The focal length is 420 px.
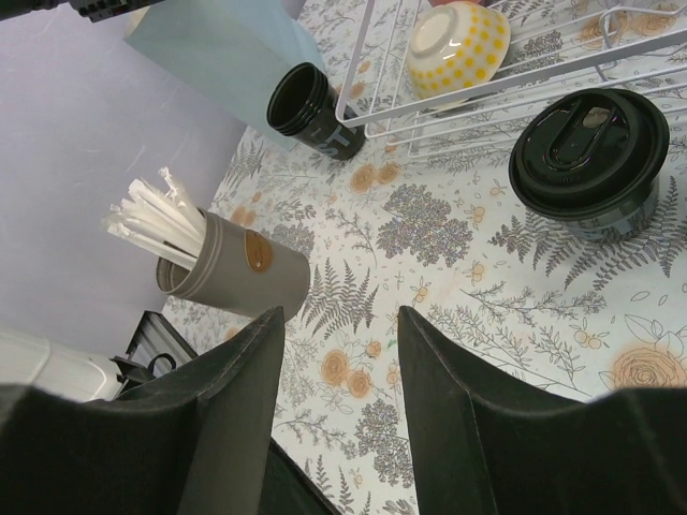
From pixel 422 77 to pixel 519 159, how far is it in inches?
8.35

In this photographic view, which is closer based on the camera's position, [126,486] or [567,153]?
[126,486]

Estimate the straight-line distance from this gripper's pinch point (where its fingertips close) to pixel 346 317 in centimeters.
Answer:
33.9

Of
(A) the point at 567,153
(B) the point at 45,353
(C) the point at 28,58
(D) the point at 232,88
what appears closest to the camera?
(A) the point at 567,153

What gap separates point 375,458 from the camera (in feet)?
1.318

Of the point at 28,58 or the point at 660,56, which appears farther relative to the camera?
the point at 28,58

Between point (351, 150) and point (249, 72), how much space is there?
0.573ft

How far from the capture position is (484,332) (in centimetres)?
37.0

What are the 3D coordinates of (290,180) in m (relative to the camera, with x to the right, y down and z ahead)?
(-0.083, -0.126, 0.654)

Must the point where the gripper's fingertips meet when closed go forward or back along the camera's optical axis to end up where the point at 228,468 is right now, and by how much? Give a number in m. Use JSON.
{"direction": "back", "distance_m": 0.070}

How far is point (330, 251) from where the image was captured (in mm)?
540

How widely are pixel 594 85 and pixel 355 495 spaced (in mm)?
440

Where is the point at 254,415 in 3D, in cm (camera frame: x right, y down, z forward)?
(-2.2, 3.7, 10.2)

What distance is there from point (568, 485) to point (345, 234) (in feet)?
1.616

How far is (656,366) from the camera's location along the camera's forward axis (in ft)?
0.927

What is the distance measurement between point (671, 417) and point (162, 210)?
510 mm

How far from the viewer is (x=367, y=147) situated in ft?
1.820

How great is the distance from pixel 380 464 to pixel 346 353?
0.391ft

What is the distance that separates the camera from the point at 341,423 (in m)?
0.441

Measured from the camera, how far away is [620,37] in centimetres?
37.2

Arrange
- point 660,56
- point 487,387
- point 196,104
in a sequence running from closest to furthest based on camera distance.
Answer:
point 487,387
point 660,56
point 196,104

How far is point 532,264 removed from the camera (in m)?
0.361

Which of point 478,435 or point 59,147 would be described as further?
point 59,147

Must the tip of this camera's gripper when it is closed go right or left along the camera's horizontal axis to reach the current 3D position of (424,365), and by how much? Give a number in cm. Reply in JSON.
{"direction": "right", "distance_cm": 2.0}

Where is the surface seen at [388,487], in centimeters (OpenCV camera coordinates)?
(4.0, 20.7, 38.4)

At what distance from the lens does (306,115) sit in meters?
0.483

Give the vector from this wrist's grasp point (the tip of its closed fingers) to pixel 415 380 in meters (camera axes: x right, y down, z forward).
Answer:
(0.020, 0.012, -0.040)
